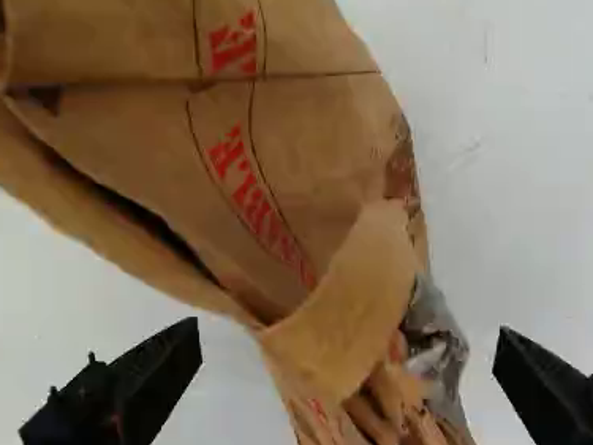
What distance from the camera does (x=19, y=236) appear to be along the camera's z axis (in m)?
0.371

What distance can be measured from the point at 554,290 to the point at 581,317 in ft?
0.166

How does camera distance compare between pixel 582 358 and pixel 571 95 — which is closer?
pixel 571 95

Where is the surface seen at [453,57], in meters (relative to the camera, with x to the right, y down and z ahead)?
(0.134, -0.140, 0.318)

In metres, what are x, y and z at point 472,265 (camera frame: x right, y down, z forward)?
(0.180, 0.043, 0.365)

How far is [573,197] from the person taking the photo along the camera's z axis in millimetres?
341

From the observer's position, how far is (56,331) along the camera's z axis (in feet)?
1.307

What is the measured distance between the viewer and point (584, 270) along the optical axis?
35.8 centimetres

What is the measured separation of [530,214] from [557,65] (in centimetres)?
13.5

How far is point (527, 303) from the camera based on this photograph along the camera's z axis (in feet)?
1.222

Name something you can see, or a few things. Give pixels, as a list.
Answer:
- folded paper strip (347, 314)

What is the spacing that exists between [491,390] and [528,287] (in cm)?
13.4

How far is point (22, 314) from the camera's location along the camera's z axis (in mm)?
395

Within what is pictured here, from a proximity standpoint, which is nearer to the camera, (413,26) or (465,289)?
(413,26)

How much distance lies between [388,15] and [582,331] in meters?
0.385

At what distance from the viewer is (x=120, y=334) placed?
15.57 inches

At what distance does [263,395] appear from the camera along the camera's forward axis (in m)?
0.412
